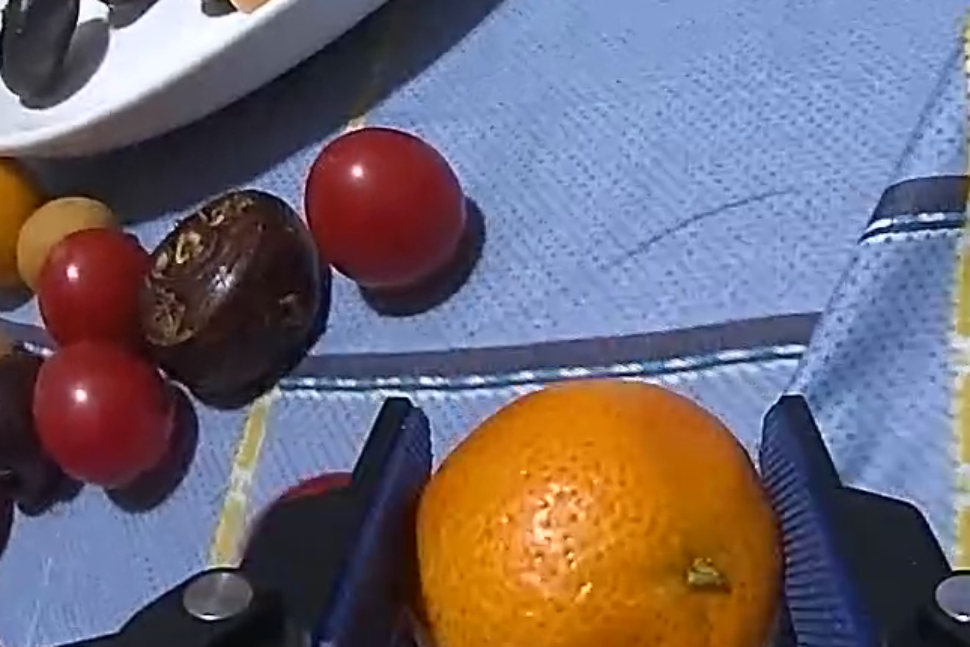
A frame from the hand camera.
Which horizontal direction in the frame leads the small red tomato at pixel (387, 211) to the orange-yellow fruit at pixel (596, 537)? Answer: right
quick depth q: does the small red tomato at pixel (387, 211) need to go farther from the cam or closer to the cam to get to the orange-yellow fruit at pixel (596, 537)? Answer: closer
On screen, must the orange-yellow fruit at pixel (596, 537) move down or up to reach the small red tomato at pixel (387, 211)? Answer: up
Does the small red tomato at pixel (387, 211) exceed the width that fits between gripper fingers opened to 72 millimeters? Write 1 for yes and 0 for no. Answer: 0
